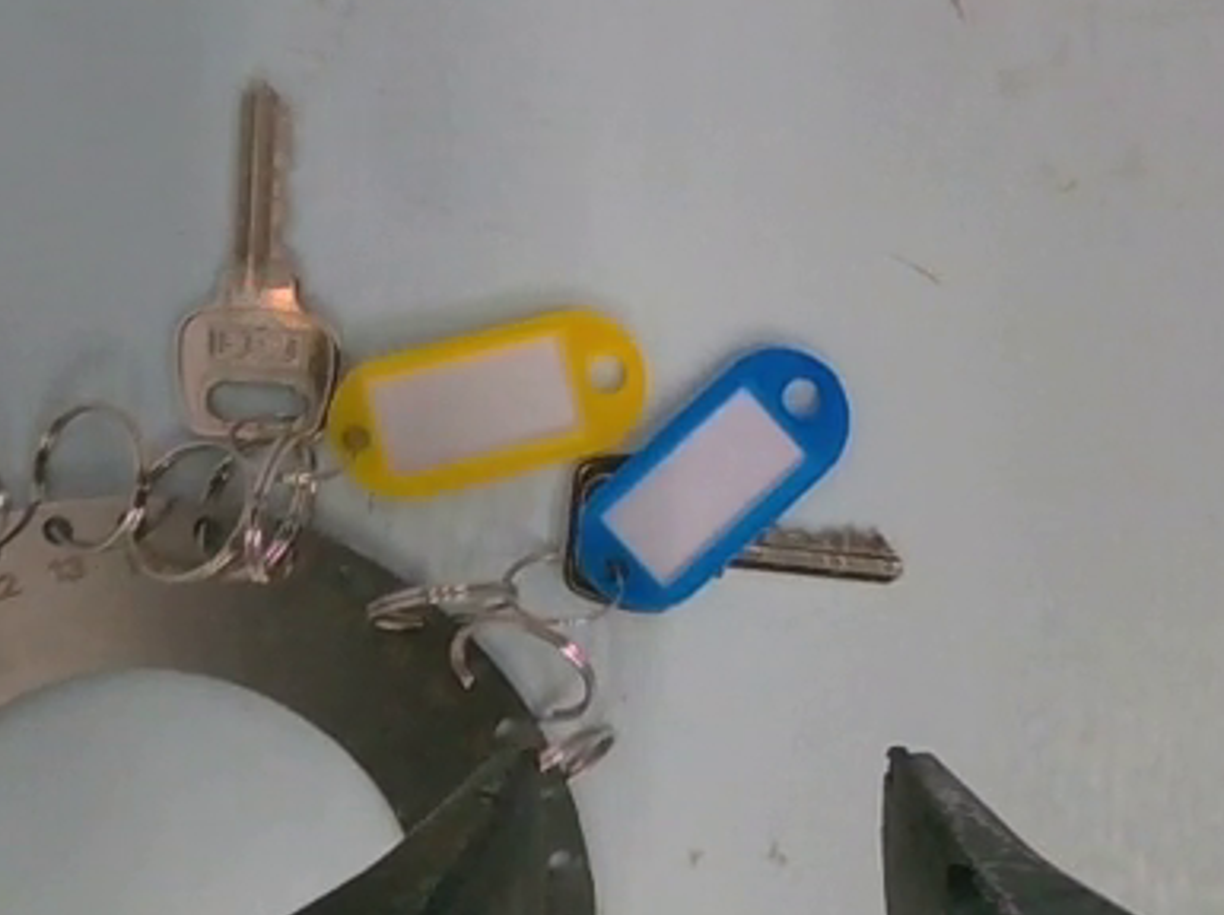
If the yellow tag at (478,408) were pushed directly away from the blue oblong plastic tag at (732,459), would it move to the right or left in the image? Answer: left
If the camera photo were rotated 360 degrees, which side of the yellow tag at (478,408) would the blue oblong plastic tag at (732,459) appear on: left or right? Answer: right
